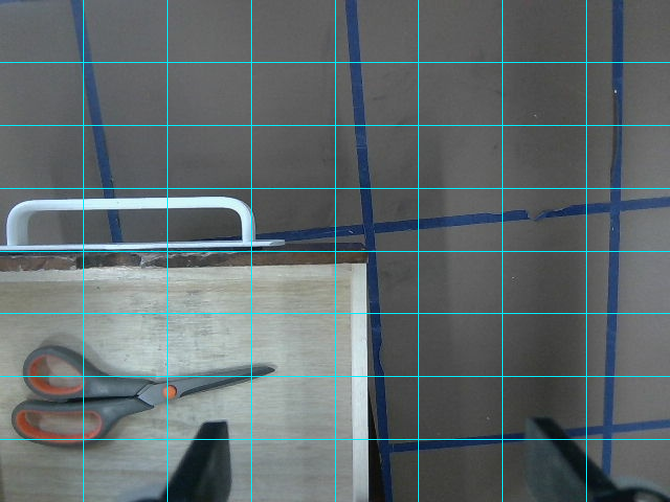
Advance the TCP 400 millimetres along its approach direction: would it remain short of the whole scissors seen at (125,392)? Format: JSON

{"result": false}

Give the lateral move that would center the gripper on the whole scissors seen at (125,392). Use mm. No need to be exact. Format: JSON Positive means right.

{"right_mm": -170}

